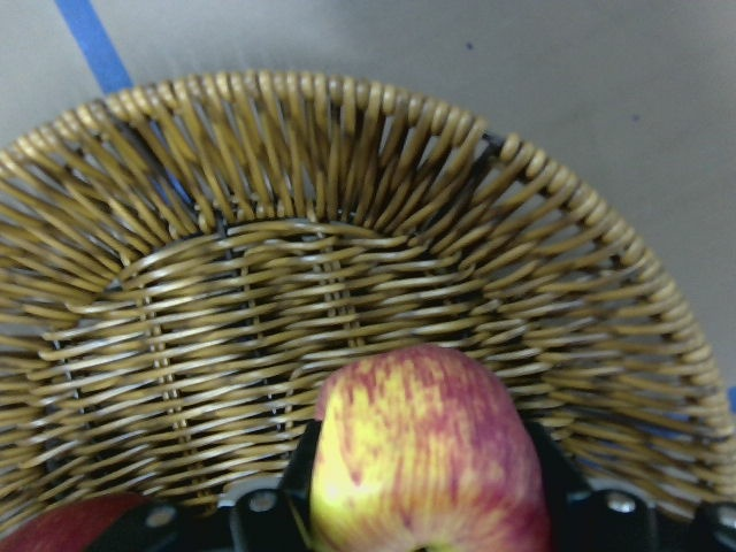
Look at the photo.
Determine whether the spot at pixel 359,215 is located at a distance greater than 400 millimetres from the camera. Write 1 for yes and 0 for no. 0
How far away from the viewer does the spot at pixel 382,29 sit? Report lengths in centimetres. 16.4
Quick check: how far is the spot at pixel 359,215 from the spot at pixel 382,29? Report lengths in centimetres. 5.7
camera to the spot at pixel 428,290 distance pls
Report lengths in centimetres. 17.8
